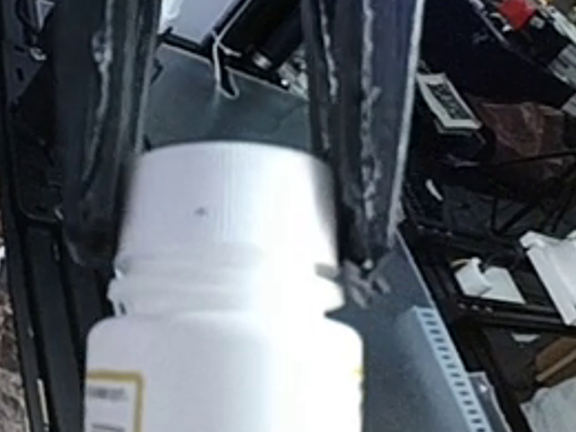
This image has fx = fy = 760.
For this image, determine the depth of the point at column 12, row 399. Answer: 429 millimetres.
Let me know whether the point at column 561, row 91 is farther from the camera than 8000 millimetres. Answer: No.
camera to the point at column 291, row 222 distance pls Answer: 86 millimetres.
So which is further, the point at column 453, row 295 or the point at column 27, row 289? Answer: The point at column 453, row 295.
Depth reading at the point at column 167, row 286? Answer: 81 millimetres.
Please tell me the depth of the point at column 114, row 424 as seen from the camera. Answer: 79 millimetres.
